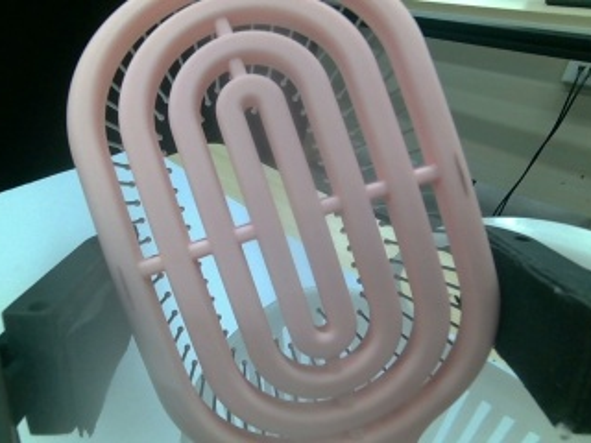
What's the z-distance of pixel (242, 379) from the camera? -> 0.078 m.
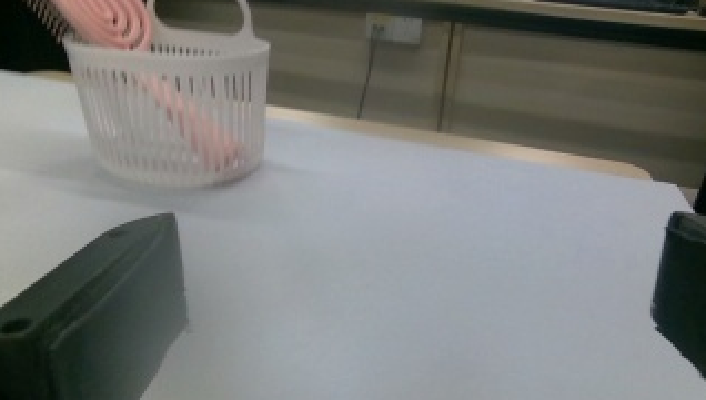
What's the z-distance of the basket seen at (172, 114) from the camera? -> 0.314 m.
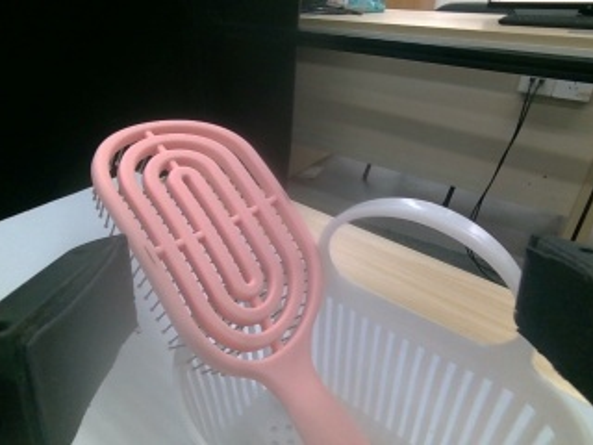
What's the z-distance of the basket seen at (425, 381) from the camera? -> 0.171 m.
